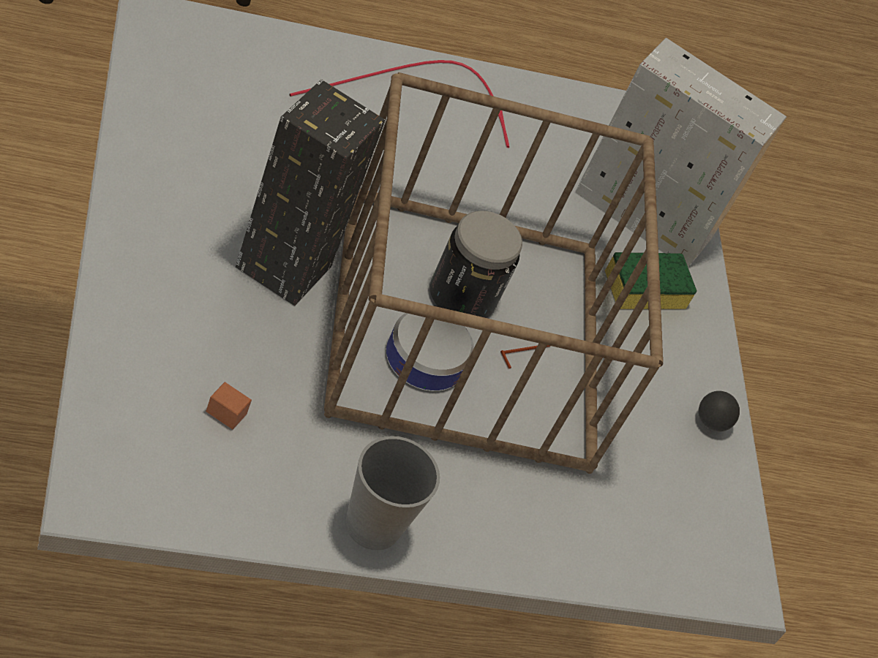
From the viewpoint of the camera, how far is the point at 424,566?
158.7cm

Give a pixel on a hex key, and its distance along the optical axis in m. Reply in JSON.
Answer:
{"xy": [515, 351], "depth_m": 1.780}

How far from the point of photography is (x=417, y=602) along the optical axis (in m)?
2.590

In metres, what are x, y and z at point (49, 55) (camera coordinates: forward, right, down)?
(3.077, -0.702, -0.492)

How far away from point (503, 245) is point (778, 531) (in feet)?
4.346

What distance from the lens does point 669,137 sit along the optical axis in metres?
1.841

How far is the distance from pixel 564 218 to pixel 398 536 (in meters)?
0.509

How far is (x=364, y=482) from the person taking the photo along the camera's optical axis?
151.2cm

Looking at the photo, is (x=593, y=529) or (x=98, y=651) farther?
(x=98, y=651)

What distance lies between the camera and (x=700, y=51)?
11.906 ft

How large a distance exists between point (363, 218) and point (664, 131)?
35.3 centimetres

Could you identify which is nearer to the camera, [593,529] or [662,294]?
[593,529]

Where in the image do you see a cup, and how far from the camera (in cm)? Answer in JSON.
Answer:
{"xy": [394, 482], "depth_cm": 159.0}

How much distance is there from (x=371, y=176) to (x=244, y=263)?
158 millimetres

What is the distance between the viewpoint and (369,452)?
5.067 feet

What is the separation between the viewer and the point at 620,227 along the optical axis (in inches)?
70.56

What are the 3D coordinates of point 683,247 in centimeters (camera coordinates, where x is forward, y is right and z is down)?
(191.9, 27.4, -9.2)

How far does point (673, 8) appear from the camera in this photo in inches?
145.51

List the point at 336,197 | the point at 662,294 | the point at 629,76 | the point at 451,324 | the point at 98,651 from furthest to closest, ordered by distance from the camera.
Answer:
1. the point at 629,76
2. the point at 98,651
3. the point at 662,294
4. the point at 451,324
5. the point at 336,197
